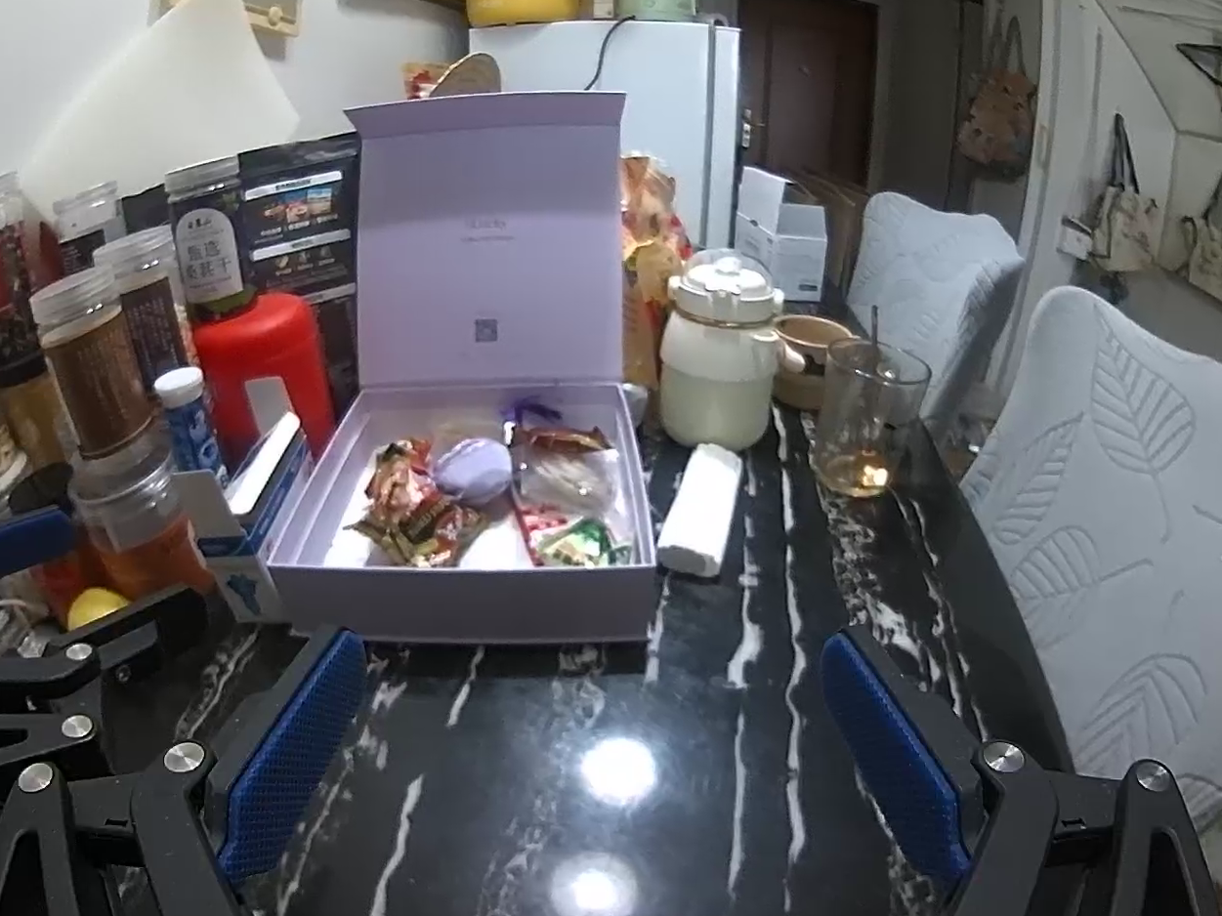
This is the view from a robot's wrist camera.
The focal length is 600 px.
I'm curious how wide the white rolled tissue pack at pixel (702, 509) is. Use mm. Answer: Roughly 45 millimetres.
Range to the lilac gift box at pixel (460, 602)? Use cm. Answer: Roughly 31.6 centimetres from the viewpoint.
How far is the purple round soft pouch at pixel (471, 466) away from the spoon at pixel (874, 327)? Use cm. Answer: Somewhere around 34.1 centimetres.
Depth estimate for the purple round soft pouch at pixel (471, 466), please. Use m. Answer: Maybe 0.416 metres.
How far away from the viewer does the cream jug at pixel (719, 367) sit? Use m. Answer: I'd estimate 0.452 metres.
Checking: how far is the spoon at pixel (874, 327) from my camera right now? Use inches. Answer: Somewhere near 17.9 inches.
